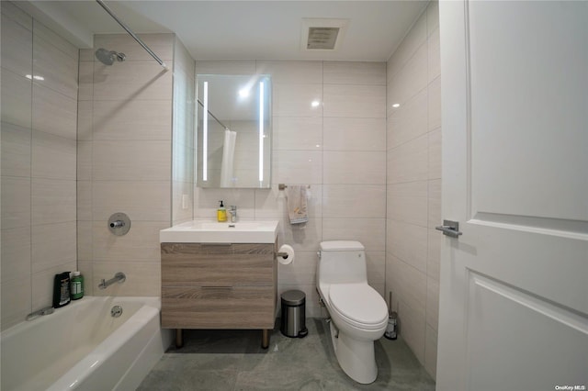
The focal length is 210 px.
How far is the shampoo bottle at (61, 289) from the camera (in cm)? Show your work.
Opposite edges: (61, 272), (61, 307)
Actual size across the line of sight ≈ 22.5 cm
Apparent size = 307 − 272 = 35 px
Depth = focal length × actual size / apparent size = 210 × 22.5 / 35 = 135.0 cm
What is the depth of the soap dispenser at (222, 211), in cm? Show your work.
Opposite edges: (222, 200), (222, 222)
Actual size across the line of sight ≈ 18.9 cm
Apparent size = 222 − 200 = 22 px
Depth = focal length × actual size / apparent size = 210 × 18.9 / 22 = 180.4 cm
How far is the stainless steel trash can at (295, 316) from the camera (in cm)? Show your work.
Opposite edges: (291, 289), (294, 338)
Actual size across the line of sight ≈ 37.9 cm
Apparent size = √((294 − 291)² + (338 − 289)²) = 49 px
Depth = focal length × actual size / apparent size = 210 × 37.9 / 49 = 162.4 cm
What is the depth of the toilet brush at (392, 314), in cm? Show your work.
Opposite edges: (391, 291), (390, 340)
Actual size across the line of sight ≈ 37.5 cm
Apparent size = √((391 − 390)² + (340 − 291)²) = 49 px
Depth = focal length × actual size / apparent size = 210 × 37.5 / 49 = 160.7 cm
